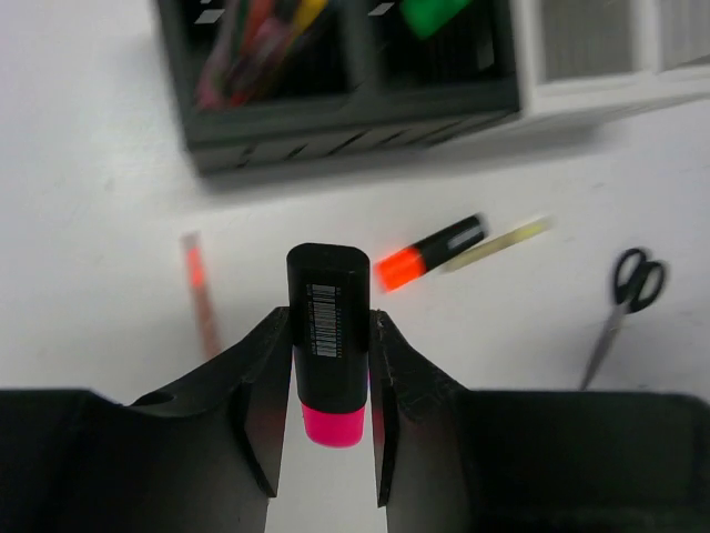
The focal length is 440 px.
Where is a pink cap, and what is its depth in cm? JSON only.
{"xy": [331, 430], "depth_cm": 16.8}
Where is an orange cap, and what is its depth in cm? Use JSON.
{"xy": [403, 267], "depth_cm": 35.8}
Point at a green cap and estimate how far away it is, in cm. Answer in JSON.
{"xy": [433, 19], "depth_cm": 25.8}
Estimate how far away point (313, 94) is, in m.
0.243
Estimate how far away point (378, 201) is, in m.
0.362
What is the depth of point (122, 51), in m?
0.298
